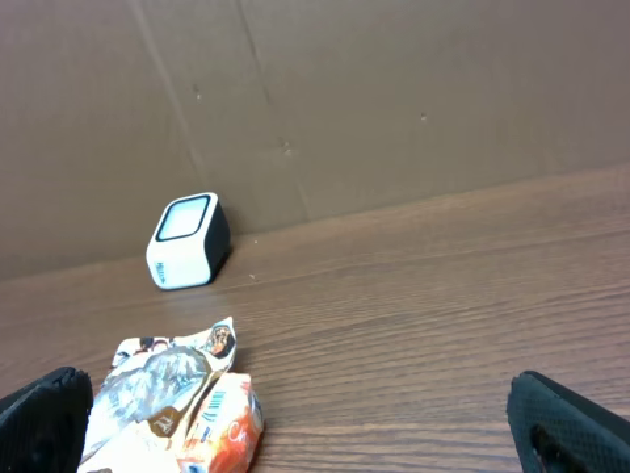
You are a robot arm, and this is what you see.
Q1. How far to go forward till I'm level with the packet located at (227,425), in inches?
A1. roughly 5.2 inches

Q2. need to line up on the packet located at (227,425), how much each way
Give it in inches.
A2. 2.1 inches to the left / 6.4 inches down

